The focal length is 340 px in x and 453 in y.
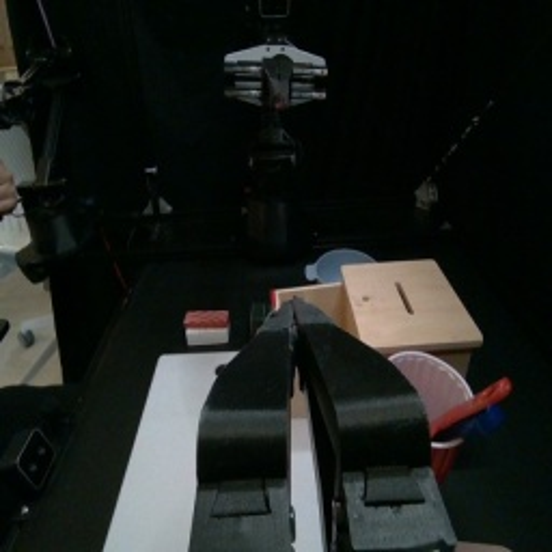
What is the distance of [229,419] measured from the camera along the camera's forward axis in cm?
7.3

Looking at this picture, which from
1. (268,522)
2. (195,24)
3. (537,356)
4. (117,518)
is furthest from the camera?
(195,24)

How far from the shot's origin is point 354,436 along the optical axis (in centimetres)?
7.1

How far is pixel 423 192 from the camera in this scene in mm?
912

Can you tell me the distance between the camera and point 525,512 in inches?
13.93

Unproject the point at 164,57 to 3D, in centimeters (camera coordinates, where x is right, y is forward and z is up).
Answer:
(-25.4, 75.6, 36.6)

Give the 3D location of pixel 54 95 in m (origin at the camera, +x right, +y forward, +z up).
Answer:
(-0.462, 0.695, 0.277)

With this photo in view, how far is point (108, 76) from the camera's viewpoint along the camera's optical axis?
2.584 ft

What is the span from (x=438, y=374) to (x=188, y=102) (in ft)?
2.253

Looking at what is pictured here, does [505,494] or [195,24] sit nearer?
[505,494]

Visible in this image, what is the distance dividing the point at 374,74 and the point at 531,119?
1.163 ft

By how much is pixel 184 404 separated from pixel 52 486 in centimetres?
15.9

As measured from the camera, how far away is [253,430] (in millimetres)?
72

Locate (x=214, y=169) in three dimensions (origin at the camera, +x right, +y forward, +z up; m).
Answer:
(-0.159, 0.852, 0.198)

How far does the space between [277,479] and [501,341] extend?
608 millimetres

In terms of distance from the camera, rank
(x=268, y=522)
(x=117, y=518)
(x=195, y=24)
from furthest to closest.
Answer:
(x=195, y=24), (x=117, y=518), (x=268, y=522)

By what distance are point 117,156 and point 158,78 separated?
19.0 centimetres

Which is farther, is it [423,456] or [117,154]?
[117,154]

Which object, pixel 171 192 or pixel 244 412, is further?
pixel 171 192

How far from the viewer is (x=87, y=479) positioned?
389mm

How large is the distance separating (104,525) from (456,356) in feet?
1.378

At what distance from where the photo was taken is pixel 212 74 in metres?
0.771

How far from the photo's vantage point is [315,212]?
2.994 ft
